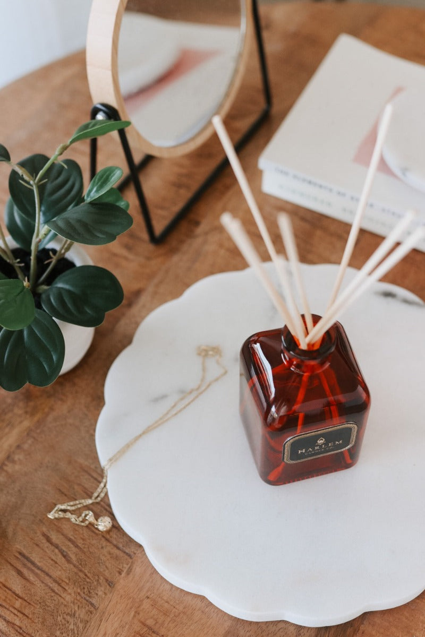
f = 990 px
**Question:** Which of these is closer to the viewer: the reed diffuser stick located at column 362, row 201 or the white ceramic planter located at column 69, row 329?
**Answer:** the reed diffuser stick

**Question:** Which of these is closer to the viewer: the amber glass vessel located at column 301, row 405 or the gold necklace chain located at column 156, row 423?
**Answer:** the amber glass vessel

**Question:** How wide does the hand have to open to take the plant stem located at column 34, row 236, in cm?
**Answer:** about 0.3 centimetres

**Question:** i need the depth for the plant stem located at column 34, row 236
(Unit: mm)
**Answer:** about 620 millimetres

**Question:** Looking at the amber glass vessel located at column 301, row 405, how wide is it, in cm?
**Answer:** about 7.7 centimetres

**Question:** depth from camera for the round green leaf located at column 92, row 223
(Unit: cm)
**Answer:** about 59.4 centimetres

